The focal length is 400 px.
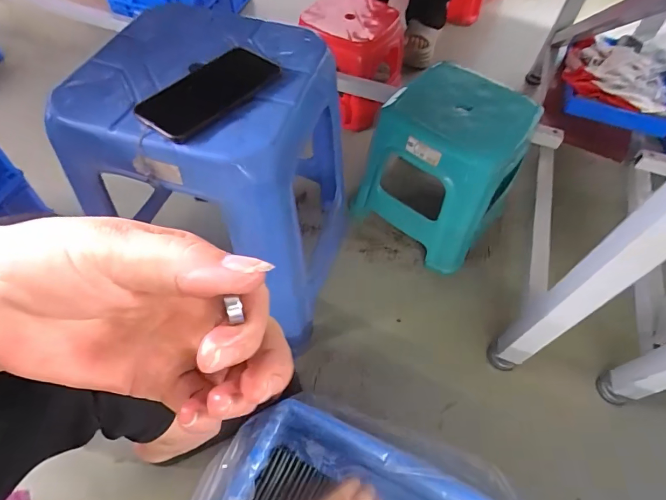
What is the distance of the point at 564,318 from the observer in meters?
0.552

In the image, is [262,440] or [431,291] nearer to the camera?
[262,440]

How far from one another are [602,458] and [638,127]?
0.661 m

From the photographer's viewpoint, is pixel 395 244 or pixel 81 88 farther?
pixel 395 244

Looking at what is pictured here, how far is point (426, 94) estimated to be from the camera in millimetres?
691

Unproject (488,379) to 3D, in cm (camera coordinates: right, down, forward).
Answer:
(28.2, 23.5, 72.3)

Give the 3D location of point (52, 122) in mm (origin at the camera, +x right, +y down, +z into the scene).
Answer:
(-307, -140, 436)

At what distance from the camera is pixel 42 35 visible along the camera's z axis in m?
1.145

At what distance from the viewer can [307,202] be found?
0.942 metres

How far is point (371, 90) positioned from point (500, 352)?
2.089 ft

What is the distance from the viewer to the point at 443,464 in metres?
0.591

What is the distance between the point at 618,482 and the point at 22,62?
172.7cm

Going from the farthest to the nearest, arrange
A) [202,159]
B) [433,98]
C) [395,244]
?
[395,244] > [433,98] > [202,159]

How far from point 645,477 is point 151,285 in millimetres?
797

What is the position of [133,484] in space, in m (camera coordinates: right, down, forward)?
(-0.298, 0.351, 0.596)

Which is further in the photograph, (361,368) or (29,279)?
(361,368)

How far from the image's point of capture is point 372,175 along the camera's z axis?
790 millimetres

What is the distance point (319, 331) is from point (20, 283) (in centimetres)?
61.8

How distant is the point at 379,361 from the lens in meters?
0.729

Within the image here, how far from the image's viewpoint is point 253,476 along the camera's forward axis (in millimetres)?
521

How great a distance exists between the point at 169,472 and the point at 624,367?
29.39 inches

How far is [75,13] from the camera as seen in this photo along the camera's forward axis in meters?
1.094

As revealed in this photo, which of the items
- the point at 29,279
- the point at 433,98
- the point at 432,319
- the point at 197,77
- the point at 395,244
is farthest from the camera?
the point at 395,244
